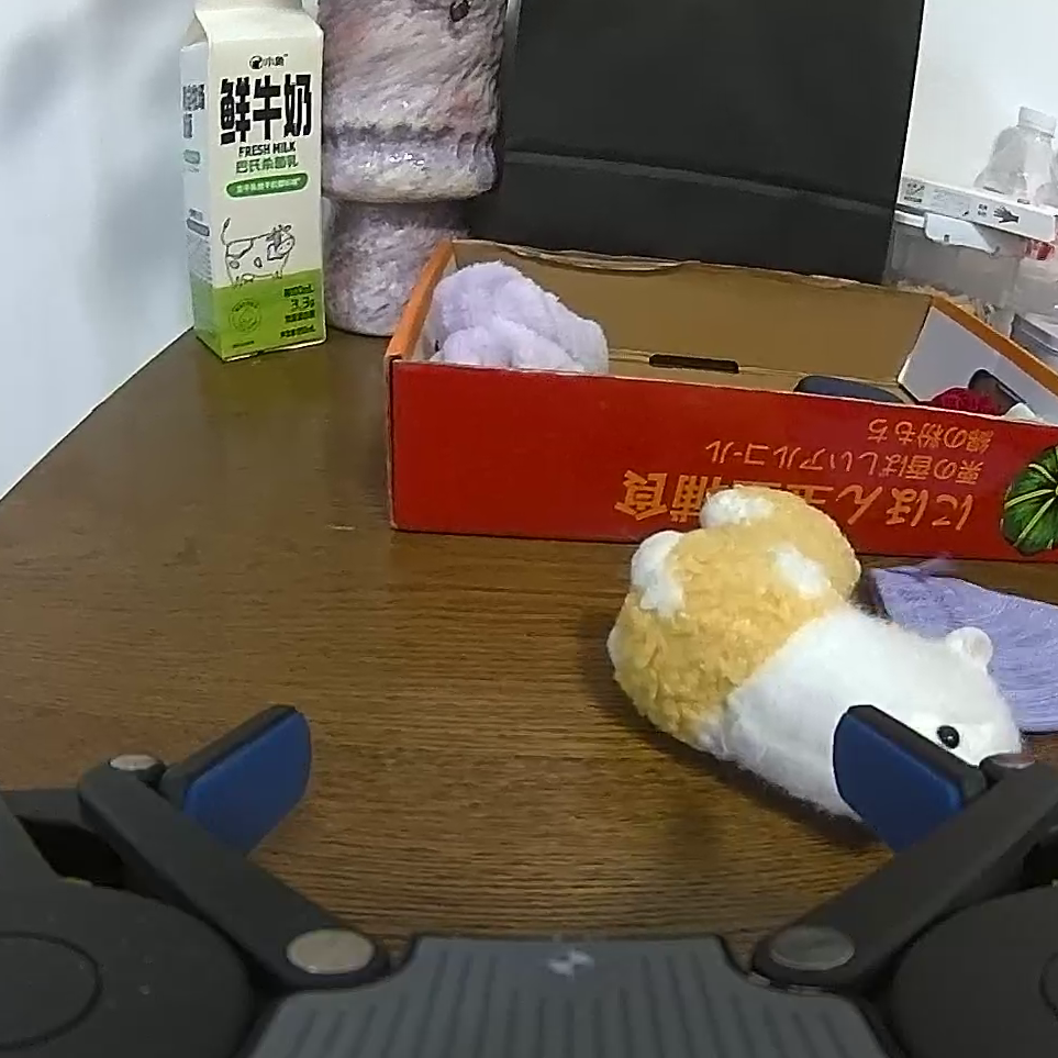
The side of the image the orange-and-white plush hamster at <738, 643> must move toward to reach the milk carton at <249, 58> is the left.
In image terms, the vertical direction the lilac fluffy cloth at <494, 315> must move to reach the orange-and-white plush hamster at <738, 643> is down.
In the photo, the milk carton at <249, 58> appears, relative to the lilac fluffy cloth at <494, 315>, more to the left.
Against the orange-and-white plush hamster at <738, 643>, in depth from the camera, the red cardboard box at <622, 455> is farther.
